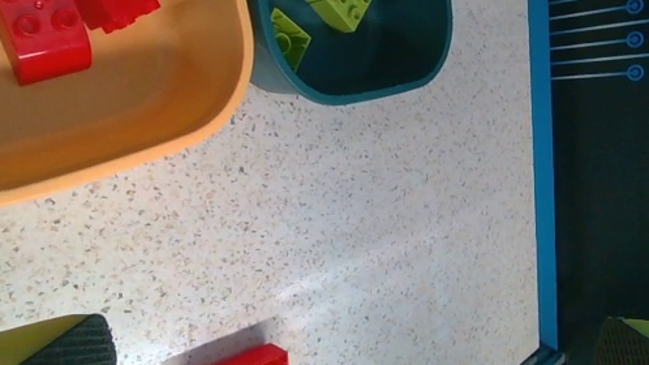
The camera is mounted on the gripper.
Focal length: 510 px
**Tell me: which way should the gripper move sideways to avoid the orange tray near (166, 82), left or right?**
right

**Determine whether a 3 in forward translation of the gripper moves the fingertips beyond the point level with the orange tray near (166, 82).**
no

